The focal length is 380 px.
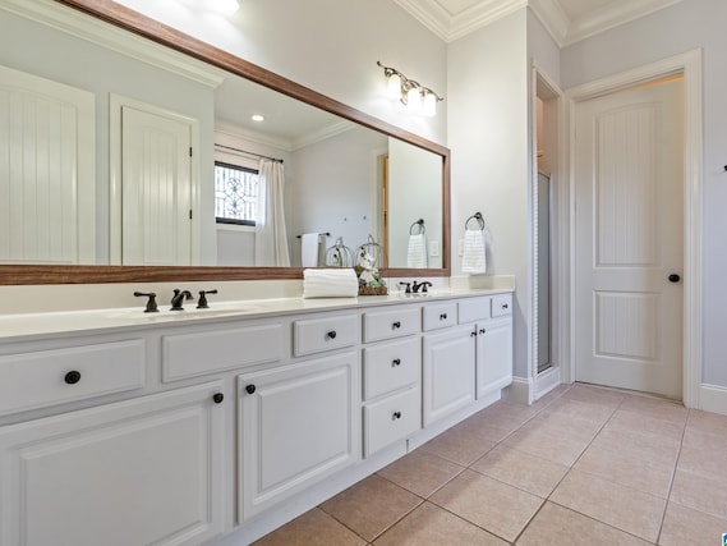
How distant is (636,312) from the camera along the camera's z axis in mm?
3012

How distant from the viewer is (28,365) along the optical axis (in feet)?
2.68

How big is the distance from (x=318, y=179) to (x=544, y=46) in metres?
2.21

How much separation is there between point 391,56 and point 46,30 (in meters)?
1.92

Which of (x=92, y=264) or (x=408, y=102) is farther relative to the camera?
(x=408, y=102)

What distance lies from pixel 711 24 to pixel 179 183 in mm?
3443

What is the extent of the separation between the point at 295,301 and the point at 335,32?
5.13 ft

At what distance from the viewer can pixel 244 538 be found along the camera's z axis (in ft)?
4.27

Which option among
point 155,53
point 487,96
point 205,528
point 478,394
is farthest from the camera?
point 487,96

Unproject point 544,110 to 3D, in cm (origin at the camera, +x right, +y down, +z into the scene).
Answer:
(153, -138, 333)

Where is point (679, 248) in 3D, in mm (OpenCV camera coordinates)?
(2245, -174, 2846)

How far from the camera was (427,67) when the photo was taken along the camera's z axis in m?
2.88

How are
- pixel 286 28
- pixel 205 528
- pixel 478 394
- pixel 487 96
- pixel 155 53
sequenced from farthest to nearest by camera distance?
1. pixel 487 96
2. pixel 478 394
3. pixel 286 28
4. pixel 155 53
5. pixel 205 528

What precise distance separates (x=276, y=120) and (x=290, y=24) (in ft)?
1.65

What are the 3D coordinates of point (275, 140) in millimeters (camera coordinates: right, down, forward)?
(-446, -668, 1911)

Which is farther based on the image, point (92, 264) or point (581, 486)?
point (581, 486)

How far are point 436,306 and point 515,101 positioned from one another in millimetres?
1687

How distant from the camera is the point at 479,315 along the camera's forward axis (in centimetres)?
240

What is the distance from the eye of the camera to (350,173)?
2.32 metres

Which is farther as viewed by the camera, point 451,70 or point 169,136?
point 451,70

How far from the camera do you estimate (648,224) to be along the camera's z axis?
117 inches

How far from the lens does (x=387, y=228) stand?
2.56 metres

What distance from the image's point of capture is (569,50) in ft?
10.6
